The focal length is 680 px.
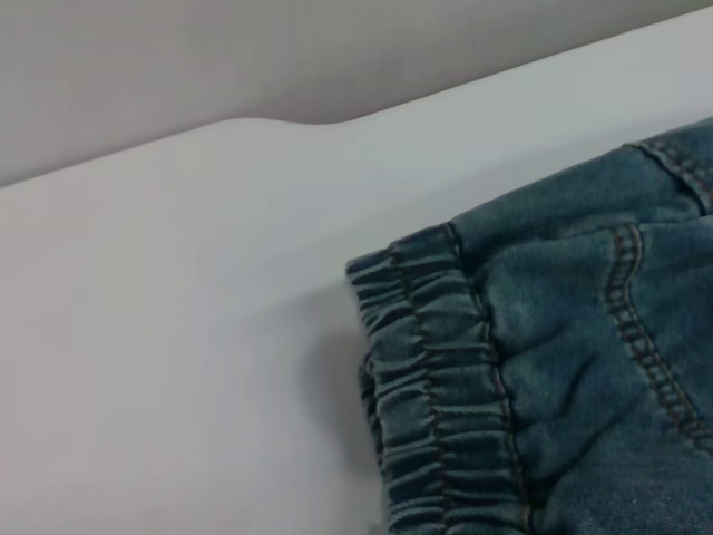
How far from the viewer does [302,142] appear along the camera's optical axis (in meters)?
0.300

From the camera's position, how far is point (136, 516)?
0.717 ft

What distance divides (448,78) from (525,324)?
0.164m

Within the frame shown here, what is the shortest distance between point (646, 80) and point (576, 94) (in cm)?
3.1

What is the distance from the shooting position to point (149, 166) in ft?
0.979

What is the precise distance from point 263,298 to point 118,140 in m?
0.115

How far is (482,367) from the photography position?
0.738 feet

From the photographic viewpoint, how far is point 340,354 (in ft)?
0.791

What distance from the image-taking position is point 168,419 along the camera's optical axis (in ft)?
0.767

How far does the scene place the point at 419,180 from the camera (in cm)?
28.0

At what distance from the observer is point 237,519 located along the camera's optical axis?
0.215 m

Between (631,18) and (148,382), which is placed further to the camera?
(631,18)

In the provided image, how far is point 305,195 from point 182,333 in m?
0.076

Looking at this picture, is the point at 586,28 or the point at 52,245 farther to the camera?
the point at 586,28

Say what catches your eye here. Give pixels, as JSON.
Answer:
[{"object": "ruched band", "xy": [429, 379]}]

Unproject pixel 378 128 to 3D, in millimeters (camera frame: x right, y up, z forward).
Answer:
(13, 63, 301)

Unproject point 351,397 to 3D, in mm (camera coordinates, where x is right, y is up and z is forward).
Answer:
(1, -44, 233)

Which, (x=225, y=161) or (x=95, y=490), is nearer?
(x=95, y=490)
